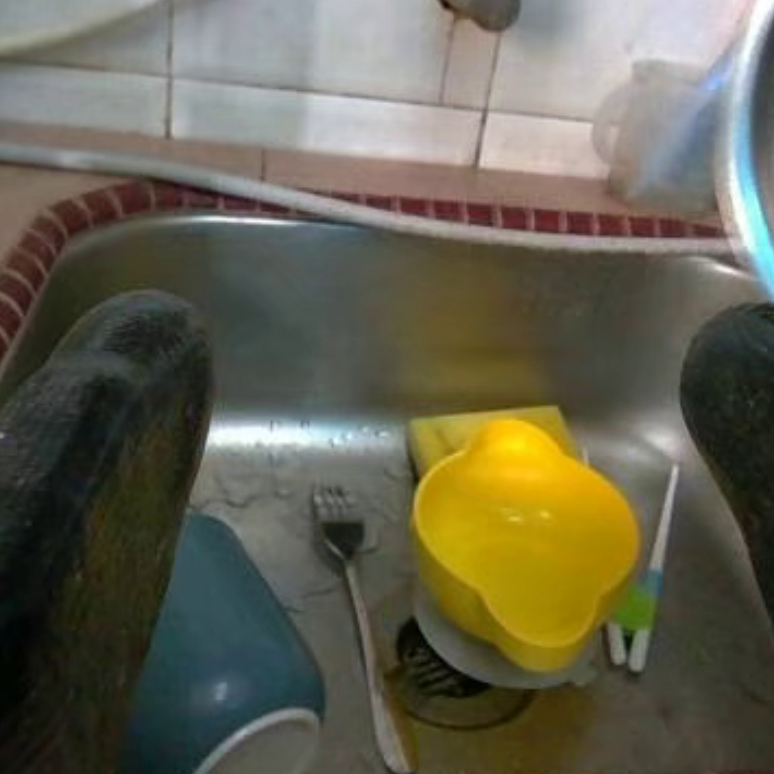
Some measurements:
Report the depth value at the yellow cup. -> approximately 16.6 inches
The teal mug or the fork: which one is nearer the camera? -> the teal mug
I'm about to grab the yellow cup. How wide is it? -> approximately 4.2 inches
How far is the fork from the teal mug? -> approximately 5.3 inches
